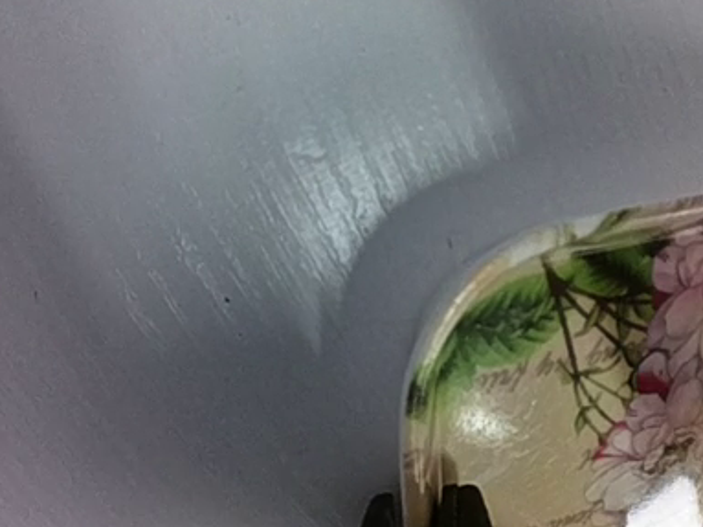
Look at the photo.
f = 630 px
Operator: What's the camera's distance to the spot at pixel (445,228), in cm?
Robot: 8.8
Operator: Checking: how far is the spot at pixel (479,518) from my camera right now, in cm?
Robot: 8.5
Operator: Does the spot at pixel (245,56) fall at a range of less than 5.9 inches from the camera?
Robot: yep
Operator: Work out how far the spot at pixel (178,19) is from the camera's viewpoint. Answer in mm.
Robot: 72
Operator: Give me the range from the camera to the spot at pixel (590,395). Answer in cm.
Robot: 10.0
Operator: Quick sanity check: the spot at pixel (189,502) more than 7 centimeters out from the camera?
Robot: yep
